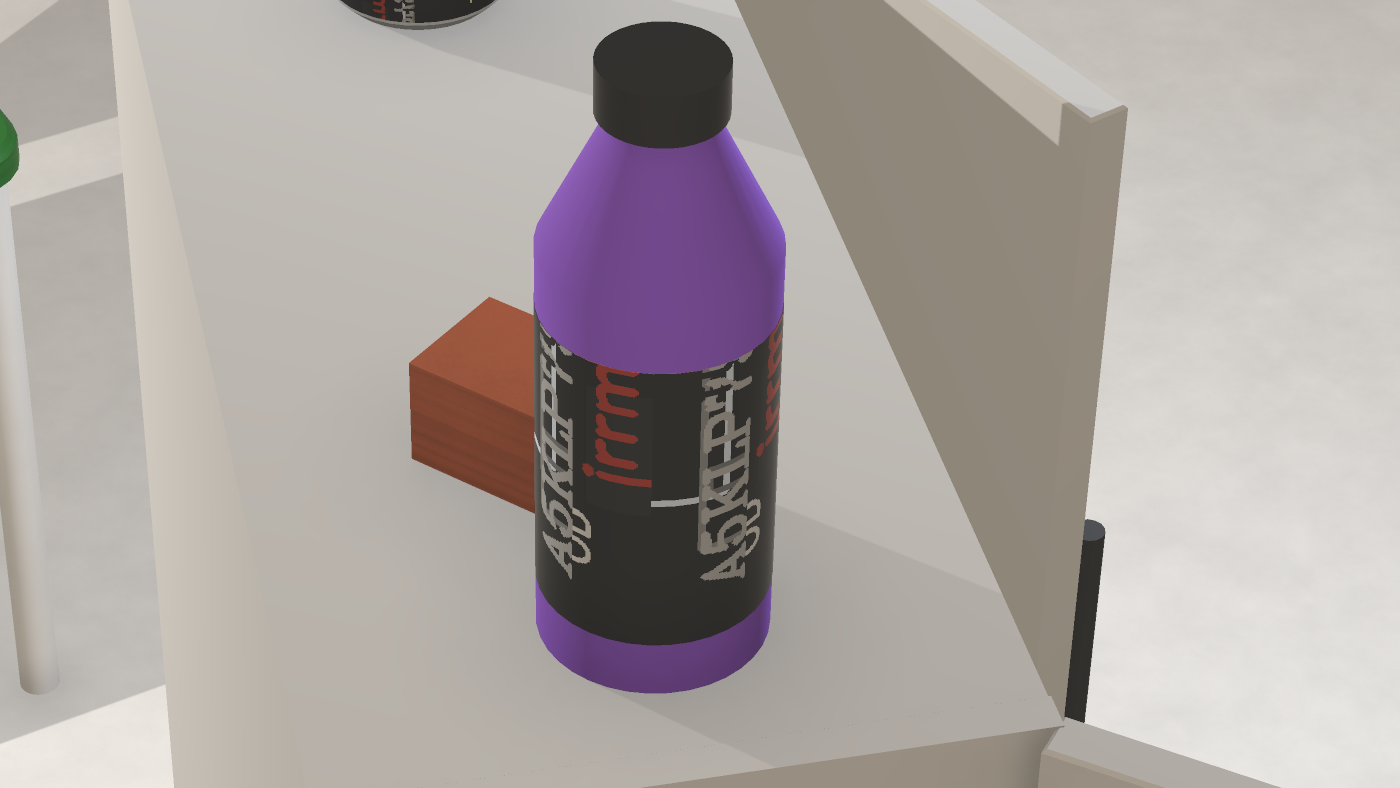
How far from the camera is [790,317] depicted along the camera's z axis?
1034 mm

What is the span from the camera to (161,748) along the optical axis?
2750mm

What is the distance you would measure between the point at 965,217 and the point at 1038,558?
0.366ft

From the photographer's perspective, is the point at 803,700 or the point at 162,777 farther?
the point at 162,777

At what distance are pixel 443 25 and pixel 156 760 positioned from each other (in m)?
1.669

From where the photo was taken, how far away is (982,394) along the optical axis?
47.52 inches

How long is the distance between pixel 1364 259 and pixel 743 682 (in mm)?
2391

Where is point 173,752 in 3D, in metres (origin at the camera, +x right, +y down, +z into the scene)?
(-0.191, 0.130, 1.427)

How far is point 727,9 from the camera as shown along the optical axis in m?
1.152

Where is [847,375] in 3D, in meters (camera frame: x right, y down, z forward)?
(0.038, -0.005, 1.014)

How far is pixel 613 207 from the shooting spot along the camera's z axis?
84.7cm

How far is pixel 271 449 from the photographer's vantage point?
38.79 inches

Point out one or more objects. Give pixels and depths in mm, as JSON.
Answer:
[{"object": "bottle", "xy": [657, 378], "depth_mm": 860}]

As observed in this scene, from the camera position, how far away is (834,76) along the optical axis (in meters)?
1.213

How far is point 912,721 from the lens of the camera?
910 millimetres

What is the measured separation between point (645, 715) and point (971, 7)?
1.059 ft

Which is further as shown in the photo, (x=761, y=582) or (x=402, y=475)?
(x=402, y=475)

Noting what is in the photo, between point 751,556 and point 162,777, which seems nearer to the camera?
point 751,556
